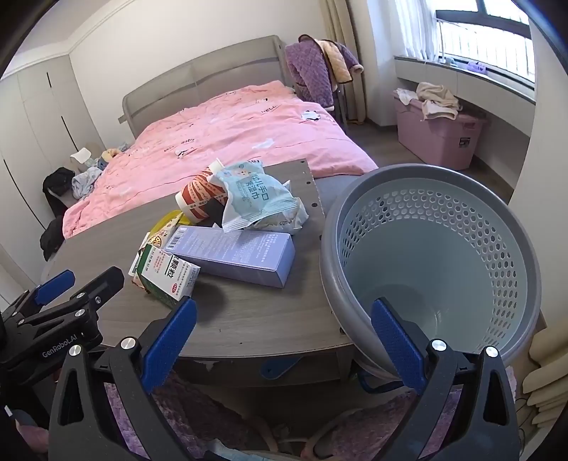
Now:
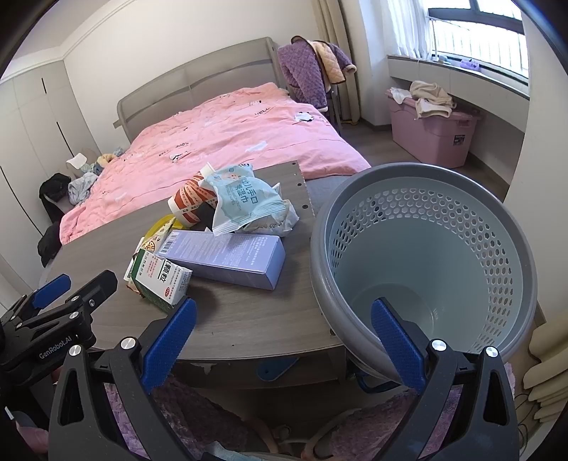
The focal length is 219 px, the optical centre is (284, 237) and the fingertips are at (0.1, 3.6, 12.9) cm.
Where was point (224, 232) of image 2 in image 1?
[234, 228]
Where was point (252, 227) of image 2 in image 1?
[262, 224]
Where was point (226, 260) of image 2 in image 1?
[235, 256]
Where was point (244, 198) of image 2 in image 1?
[255, 194]
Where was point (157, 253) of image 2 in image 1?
[163, 248]
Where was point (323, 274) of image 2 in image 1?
[334, 272]
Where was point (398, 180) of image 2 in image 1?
[406, 181]
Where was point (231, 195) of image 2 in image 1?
[242, 191]
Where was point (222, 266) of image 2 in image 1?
[232, 263]
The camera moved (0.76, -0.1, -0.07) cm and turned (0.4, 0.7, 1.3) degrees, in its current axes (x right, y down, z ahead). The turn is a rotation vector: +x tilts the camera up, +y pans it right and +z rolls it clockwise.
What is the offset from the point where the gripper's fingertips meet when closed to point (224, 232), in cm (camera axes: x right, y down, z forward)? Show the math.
Same point in image 1: (234, 228)
Lens distortion: small
Without the rotation = (234, 228) rotated by (-0.4, -0.7, -1.3) degrees = (231, 231)
Parallax in x = 231 - 224 = 7 px, too small to triangulate
Depth ≈ 20.5 cm
Right of the camera ≈ -5.8 cm
Down from the camera ≈ -0.5 cm
Offset = (right, down, depth) - fingertips = (-5.8, -0.5, 20.5) - (0.1, 3.6, 12.9) = (-5.9, -4.1, 7.6) cm
Between the fingers? no
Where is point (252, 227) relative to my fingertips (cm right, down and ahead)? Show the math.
Same point in image 1: (262, 224)
Lens distortion: small
Without the rotation = (262, 224) rotated by (-0.4, -0.7, -1.3) degrees = (259, 226)
Parallax in x = 259 - 252 = 7 px, too small to triangulate
Depth ≈ 22.7 cm
Right of the camera = (x - centre x) × depth / focal length = (252 - 284) × 22.7 / 219 = -3.3 cm
Down from the camera = (y - centre y) × depth / focal length = (227 - 237) × 22.7 / 219 = -1.0 cm
Offset = (right, down, depth) - fingertips = (-3.3, -1.0, 22.7) - (0.1, 3.6, 12.9) = (-3.4, -4.6, 9.8) cm
Between the fingers? no
